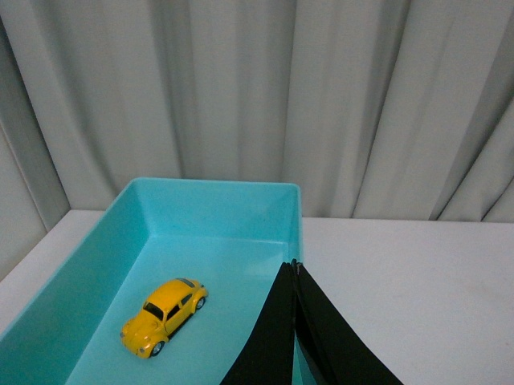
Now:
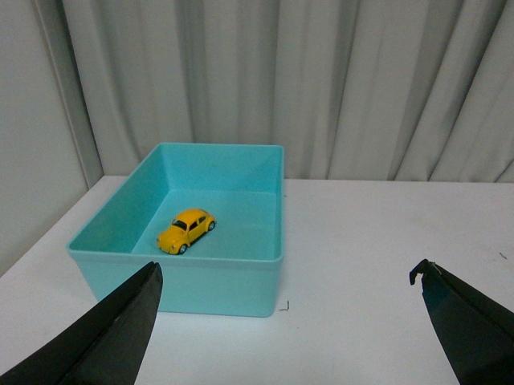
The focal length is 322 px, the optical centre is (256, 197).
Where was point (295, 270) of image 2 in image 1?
hidden
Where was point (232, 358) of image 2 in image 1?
out of view
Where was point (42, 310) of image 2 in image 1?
hidden
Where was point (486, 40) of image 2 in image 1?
out of view
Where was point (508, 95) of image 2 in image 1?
out of view
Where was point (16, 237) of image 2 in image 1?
out of view
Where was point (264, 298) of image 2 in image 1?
hidden
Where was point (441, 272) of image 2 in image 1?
on the gripper
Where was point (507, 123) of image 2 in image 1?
out of view
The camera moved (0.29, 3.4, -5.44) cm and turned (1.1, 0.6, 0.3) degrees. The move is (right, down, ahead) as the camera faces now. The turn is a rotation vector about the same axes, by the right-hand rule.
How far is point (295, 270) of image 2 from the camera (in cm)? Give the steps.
In image 1: hidden, so can't triangulate
Depth ≈ 46.0 cm
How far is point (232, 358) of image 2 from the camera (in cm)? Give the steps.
In image 1: out of view, so can't triangulate
Depth ≈ 34.6 cm
